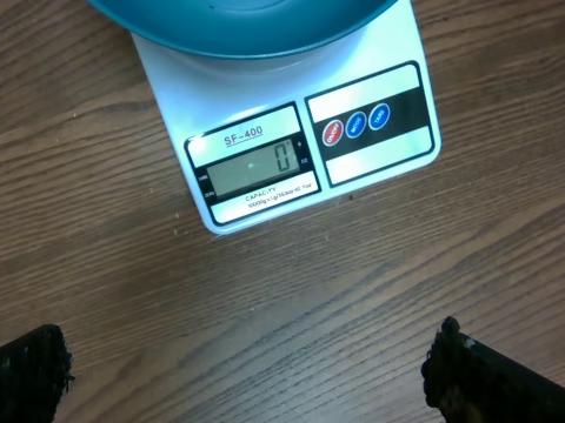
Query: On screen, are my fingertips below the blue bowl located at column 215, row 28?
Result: Yep.
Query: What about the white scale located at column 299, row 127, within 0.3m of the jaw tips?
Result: Yep.
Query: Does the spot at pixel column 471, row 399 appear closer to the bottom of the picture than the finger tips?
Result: Yep.
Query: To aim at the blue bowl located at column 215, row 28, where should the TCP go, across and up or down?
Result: 0.019m left, then 0.071m up.
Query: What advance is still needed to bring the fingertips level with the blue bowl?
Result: 0.143m.
